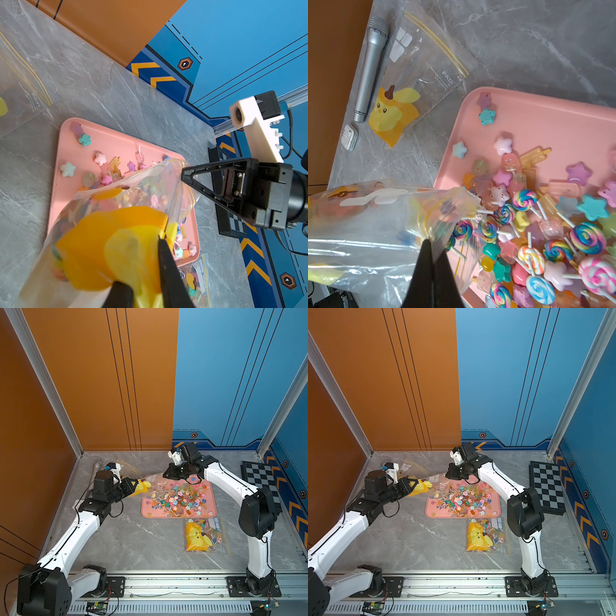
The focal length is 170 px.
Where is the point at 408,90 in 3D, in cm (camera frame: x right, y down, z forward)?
(-9.2, -10.1, 28.1)

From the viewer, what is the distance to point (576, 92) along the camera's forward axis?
0.726 feet

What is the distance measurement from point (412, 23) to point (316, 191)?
0.583 m

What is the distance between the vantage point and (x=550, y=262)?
0.203 meters

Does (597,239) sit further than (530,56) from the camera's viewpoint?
No

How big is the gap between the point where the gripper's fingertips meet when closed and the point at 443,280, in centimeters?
3.0

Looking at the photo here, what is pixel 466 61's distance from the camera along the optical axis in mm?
283

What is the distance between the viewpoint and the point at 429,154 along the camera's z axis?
0.313 meters

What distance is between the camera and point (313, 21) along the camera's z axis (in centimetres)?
37.6

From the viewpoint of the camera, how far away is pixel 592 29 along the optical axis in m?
0.218

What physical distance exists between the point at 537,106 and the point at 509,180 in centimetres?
9.4

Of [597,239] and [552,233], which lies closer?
[597,239]

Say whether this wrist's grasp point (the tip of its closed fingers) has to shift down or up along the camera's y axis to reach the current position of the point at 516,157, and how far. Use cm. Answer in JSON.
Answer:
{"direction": "up", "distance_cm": 4.5}

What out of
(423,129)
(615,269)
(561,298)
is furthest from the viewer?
(423,129)

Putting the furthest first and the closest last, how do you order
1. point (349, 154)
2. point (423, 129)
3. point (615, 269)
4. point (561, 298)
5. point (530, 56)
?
point (349, 154) > point (423, 129) > point (530, 56) > point (561, 298) > point (615, 269)

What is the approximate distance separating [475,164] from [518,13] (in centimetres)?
20.9

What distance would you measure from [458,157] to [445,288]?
0.220 m

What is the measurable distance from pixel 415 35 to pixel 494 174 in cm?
25.4

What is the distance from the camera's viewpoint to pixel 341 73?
463 mm

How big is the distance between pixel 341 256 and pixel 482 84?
10.34 inches

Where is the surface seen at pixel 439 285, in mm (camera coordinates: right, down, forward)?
(-9, 45, 64)

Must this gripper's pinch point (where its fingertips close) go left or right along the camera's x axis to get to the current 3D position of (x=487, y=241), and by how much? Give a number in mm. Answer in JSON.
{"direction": "right", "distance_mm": 47}

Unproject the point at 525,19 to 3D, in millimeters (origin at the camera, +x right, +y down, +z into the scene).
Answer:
(84, -174, 253)

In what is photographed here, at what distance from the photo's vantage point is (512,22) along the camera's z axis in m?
0.260

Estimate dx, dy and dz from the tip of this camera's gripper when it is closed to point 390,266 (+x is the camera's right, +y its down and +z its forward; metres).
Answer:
(-0.031, 0.019, 0.012)

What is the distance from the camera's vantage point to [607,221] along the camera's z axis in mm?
193
